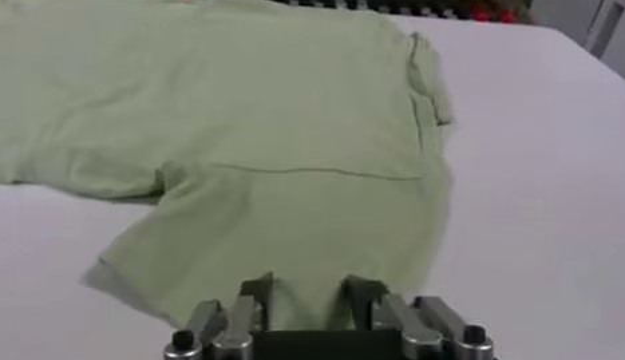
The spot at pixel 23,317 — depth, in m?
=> 0.200
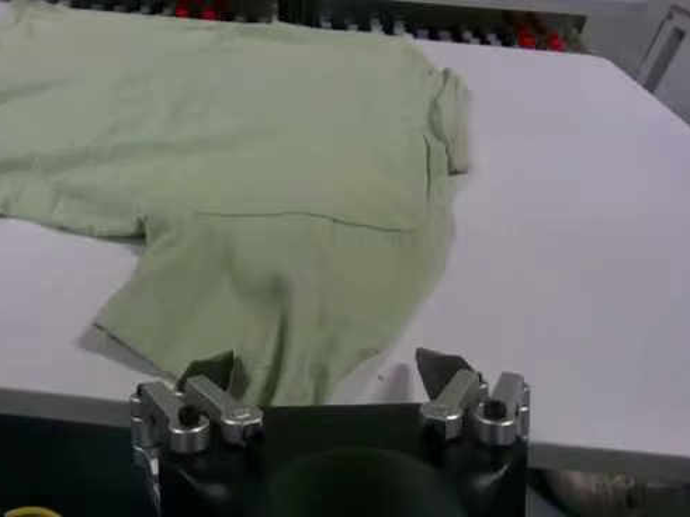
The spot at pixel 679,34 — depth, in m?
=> 1.142
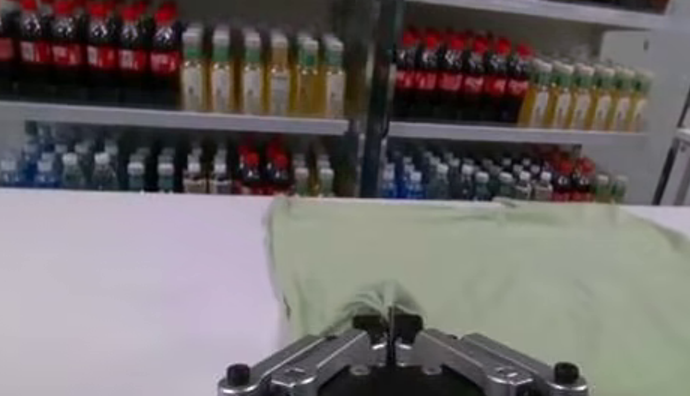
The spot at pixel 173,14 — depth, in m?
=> 1.261
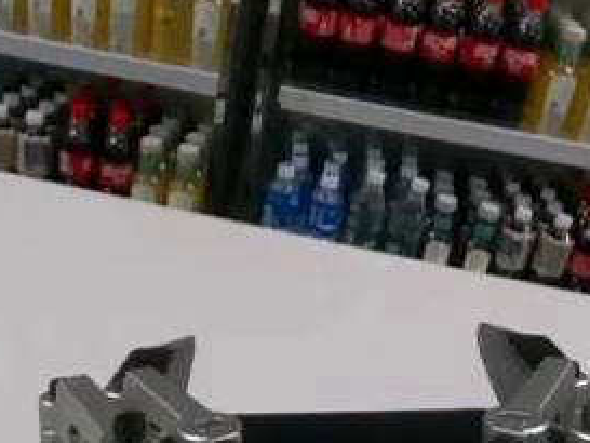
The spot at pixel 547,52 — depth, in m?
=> 1.216
